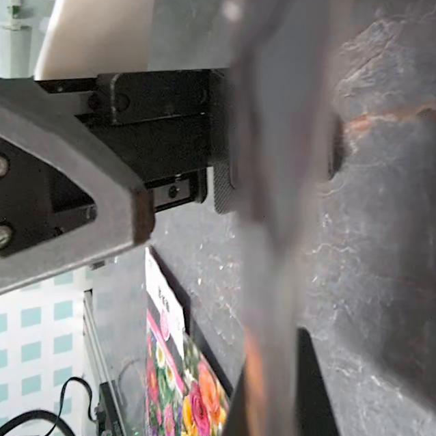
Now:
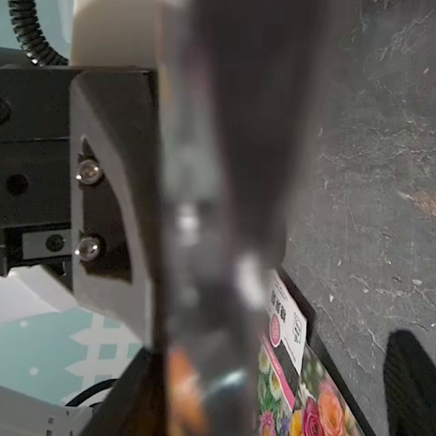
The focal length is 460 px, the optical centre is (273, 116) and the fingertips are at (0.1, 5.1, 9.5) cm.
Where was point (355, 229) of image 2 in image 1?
[207, 210]
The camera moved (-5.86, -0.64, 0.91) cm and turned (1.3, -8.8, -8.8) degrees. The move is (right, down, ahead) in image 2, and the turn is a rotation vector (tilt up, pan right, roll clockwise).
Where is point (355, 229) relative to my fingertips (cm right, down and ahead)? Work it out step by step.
In image 1: (207, 210)
Lens distortion: small
Corrected for the turn = (207, 210) rotated by (-1.3, 8.8, 8.8) degrees = (263, 214)
Shift in x = 263 - 355 = -92 px
Pixels from centre = 263 - 273 = -10 px
Depth = (focal length * move right - pixels from centre * move ahead) / shift = (460 * (-5.86) - (-10) * 0.91) / (-92) = (-2695.6 - (-9.1)) / (-92) = -2686.5 / (-92) = 29.2 cm
Right of the camera ~ 5.2 cm
Down from the camera ~ 6.7 cm
Offset = (right, down, depth) - fingertips = (5.2, 6.7, 29.2) - (0.1, 5.1, 9.5) = (5.1, 1.6, 19.7) cm
Between the fingers? no
